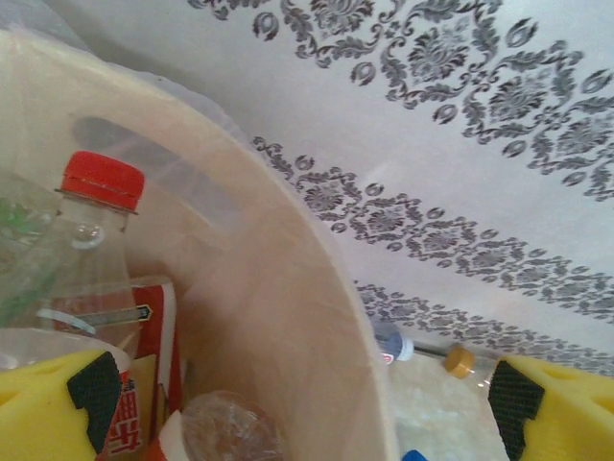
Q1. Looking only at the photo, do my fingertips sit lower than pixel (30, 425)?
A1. no

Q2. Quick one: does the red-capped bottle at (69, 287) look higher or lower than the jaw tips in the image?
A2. higher

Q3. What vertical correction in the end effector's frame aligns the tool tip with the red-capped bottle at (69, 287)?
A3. 1.0 inches down

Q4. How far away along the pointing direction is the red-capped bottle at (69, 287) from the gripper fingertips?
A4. approximately 2.8 inches

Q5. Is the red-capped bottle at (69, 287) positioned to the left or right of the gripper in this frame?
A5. left

